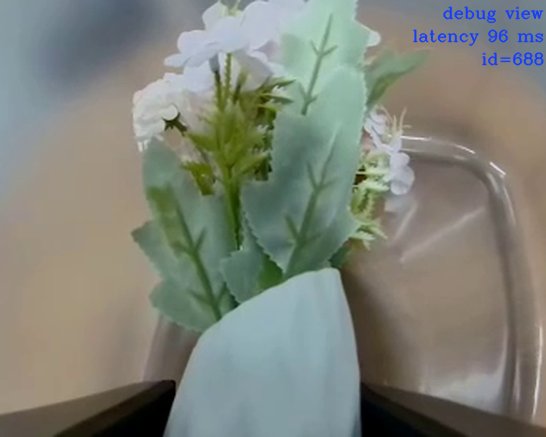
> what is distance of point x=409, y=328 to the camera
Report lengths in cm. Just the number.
10.3
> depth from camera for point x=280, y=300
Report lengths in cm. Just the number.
6.8
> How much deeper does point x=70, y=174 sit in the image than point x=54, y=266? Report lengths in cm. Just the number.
6.4
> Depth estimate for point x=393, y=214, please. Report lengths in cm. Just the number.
13.8
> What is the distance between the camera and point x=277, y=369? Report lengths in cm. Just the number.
5.7
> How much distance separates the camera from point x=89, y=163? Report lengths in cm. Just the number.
22.3
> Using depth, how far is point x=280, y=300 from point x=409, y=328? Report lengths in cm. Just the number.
8.1
